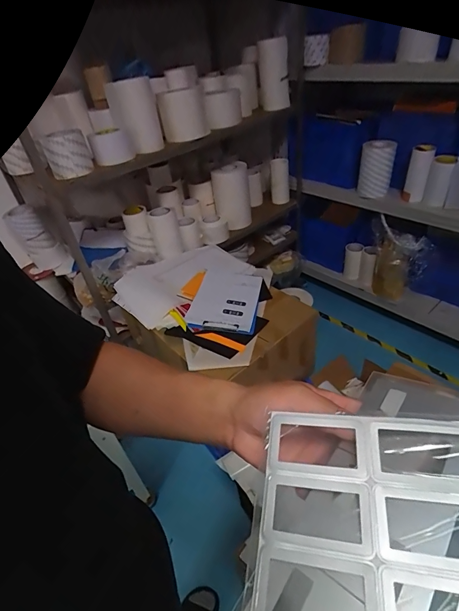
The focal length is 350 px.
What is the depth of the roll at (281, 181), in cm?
179.4
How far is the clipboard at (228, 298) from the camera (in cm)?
120.1
